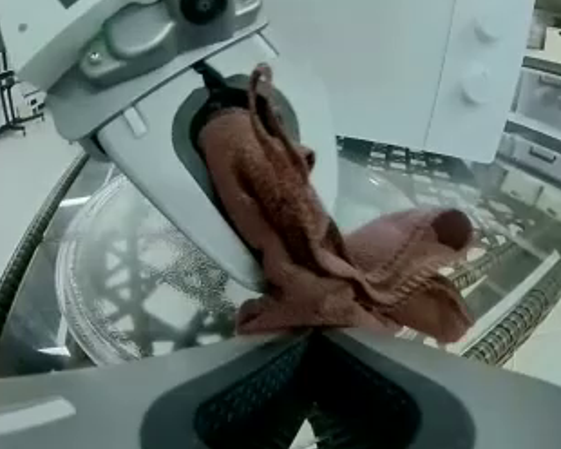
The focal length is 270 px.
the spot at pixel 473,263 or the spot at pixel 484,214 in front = The spot at pixel 473,263.
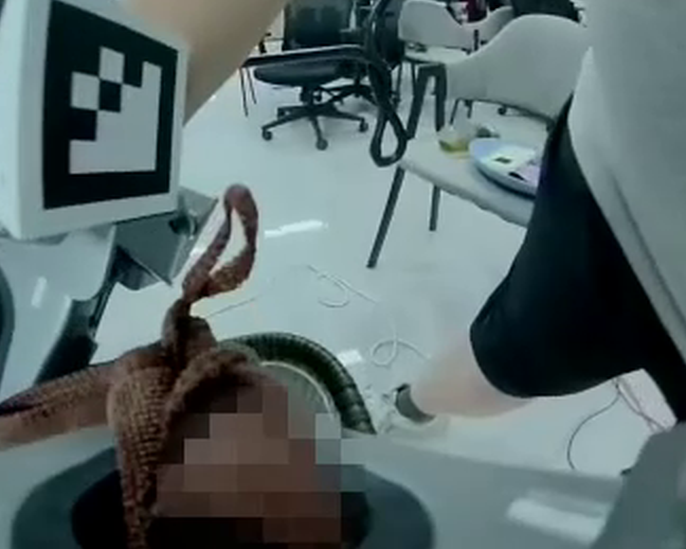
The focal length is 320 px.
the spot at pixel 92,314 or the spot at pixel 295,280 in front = The spot at pixel 92,314.
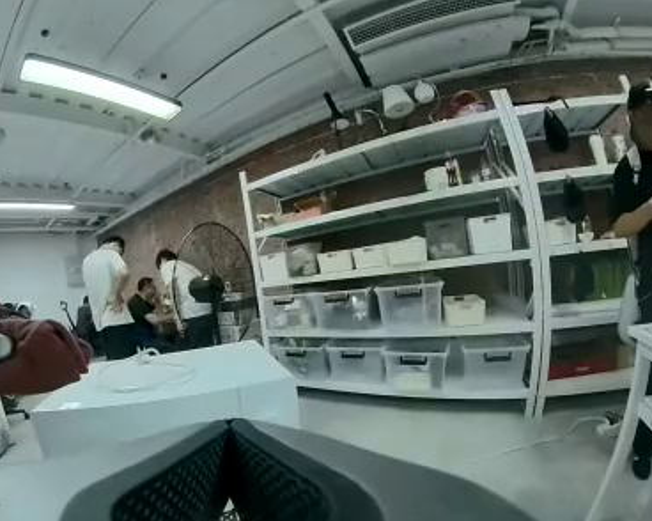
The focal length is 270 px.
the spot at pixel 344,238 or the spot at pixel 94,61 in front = The spot at pixel 94,61.
